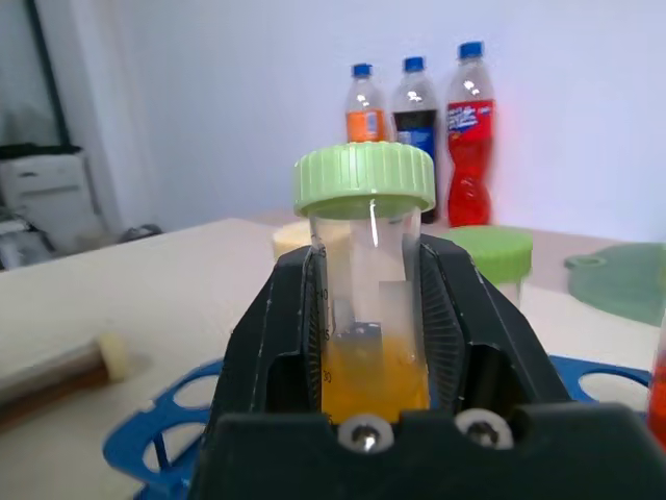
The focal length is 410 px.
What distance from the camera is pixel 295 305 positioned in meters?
0.076

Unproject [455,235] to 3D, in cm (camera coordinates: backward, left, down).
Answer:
(-15.0, -4.6, -0.5)

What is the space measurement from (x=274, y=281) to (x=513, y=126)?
1.803ft

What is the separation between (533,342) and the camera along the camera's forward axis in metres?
0.067

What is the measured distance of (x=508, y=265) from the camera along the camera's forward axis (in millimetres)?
132

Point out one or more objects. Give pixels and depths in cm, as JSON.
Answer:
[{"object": "pale green cap", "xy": [364, 175], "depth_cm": 8.3}]

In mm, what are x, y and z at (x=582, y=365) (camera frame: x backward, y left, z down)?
(-205, -127, 58)

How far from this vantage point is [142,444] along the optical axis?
0.157 m

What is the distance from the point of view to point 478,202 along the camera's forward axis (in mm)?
571

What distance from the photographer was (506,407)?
2.60 inches

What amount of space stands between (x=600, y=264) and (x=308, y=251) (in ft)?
1.417

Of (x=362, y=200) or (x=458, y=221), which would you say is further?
(x=458, y=221)

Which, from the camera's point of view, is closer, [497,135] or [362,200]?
[362,200]

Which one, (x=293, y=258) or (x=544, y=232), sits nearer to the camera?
(x=293, y=258)

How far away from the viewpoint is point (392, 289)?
8.9cm

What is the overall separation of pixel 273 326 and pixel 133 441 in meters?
0.126

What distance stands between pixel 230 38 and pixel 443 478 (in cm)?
102.7

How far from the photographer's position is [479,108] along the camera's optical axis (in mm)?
528
